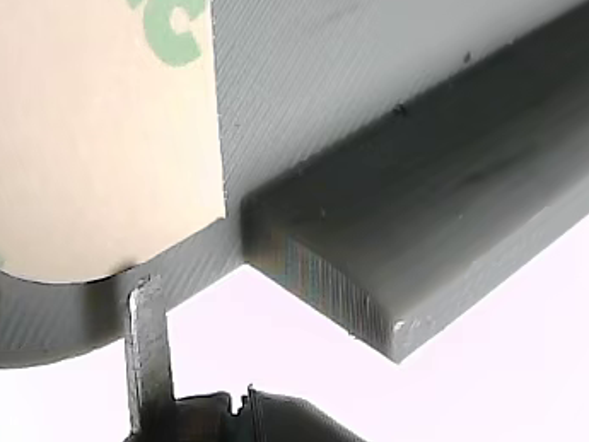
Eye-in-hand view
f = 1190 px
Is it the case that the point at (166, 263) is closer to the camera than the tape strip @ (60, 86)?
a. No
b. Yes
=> a
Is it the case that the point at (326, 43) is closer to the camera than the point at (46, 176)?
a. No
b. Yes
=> a
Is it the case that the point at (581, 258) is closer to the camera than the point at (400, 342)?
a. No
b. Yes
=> a
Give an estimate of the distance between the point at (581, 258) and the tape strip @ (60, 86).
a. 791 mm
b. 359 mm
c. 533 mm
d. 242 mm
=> d
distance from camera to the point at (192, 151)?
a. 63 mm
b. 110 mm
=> b
